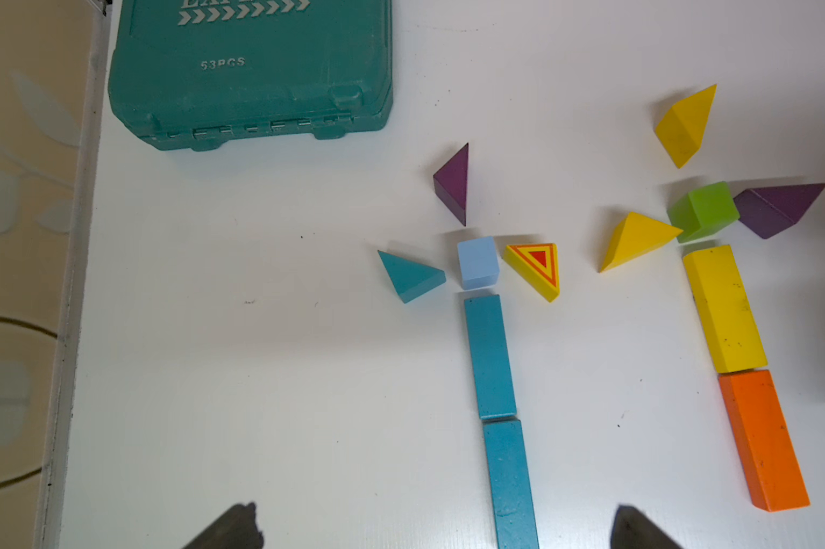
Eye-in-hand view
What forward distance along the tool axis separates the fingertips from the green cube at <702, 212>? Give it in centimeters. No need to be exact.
21
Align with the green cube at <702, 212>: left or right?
right
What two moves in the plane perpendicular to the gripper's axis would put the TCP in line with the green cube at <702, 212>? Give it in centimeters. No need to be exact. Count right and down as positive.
20, -3
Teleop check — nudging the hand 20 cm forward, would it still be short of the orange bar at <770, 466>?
No.
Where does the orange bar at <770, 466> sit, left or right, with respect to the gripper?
right
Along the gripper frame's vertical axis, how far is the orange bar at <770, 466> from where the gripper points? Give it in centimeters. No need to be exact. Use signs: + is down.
11
